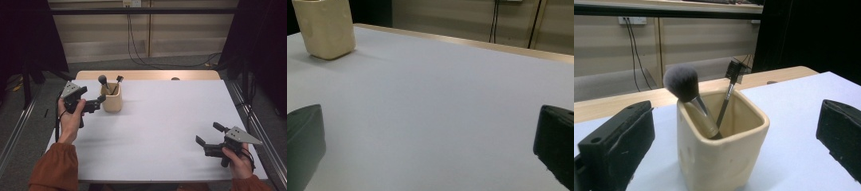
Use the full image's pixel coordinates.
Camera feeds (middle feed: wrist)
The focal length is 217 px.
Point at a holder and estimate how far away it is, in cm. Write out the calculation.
Pixel: (324, 25)
Endpoints: (320, 1), (332, 58)
Size in the image = sqrt((332 - 320)^2 + (58 - 1)^2) = 58 px
True size ≈ 10.2 cm
Depth = focal length * true size / size in the image = 217 * 10.2 / 58 = 38.2 cm
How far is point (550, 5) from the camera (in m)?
1.222
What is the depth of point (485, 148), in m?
0.209
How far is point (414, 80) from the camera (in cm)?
33.4
